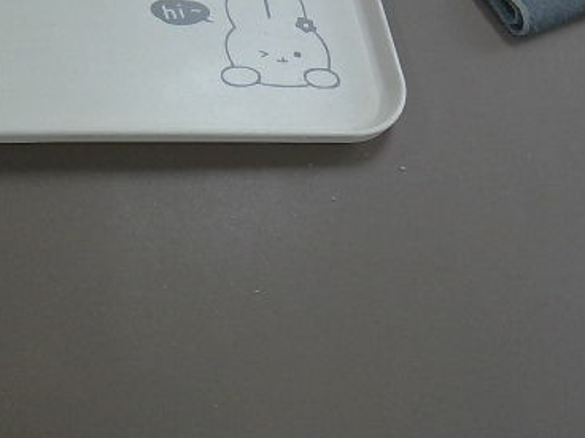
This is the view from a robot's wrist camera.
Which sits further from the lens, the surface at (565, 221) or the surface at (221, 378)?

The surface at (565, 221).

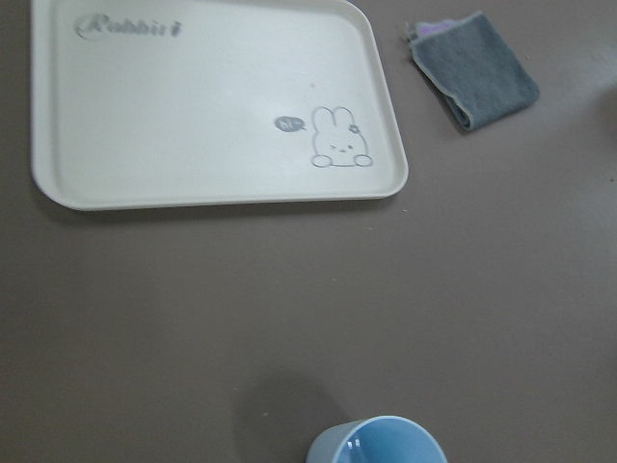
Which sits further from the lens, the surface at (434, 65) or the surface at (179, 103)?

The surface at (434, 65).

